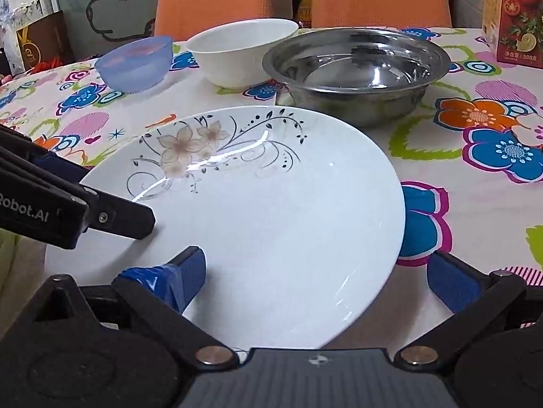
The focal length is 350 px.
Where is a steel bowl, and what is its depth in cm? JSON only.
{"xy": [367, 77], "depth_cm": 28.7}
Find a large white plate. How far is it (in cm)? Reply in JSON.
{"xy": [292, 207], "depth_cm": 17.1}
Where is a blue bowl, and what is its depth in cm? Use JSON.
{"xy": [138, 65], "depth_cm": 32.1}
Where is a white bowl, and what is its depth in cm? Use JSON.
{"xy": [224, 54], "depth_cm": 28.3}
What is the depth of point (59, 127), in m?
0.309
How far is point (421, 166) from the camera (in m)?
0.216
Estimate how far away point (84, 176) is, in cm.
18.2
